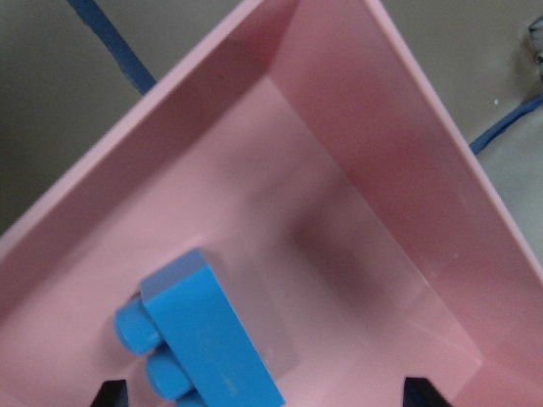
What's the distance between the gripper's fingertips and the blue block at pixel [208, 355]? Measure in centimetres.
7.8

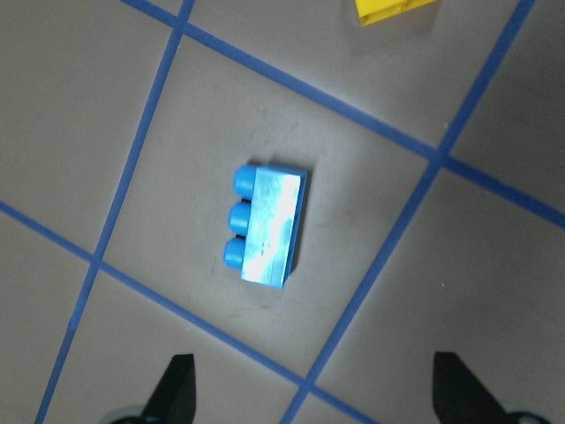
What's the distance between the gripper's fingertips and the blue block at pixel [266, 218]? Measure in centimetres.
17.0

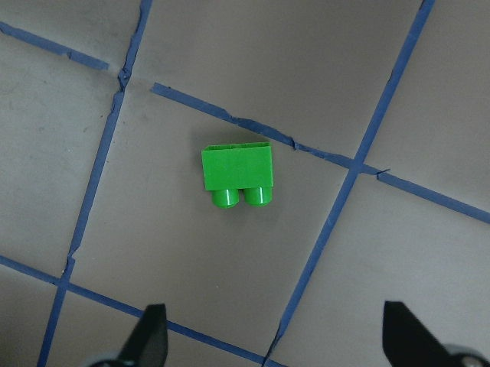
What's the distance between the gripper's fingertips and the green block at pixel [233, 167]? Measure in centimetres.
17.5

